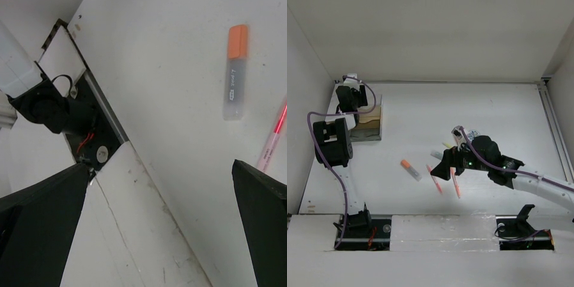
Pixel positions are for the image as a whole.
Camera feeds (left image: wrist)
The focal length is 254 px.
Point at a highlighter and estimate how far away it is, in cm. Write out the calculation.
Pixel: (236, 70)
Edges: (232, 120), (239, 25)
Size in the image = √((239 − 232)² + (120 − 25)²) = 95 px
Actual size ≈ 11.7 cm
Distance = focal length × actual size ÷ size in the image = 254 × 11.7 ÷ 95 = 31.3 cm
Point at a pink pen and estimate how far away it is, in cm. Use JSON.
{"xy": [276, 130], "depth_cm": 26.9}
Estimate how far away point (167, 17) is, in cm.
40.2
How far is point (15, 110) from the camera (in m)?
0.712
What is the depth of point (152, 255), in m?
0.344
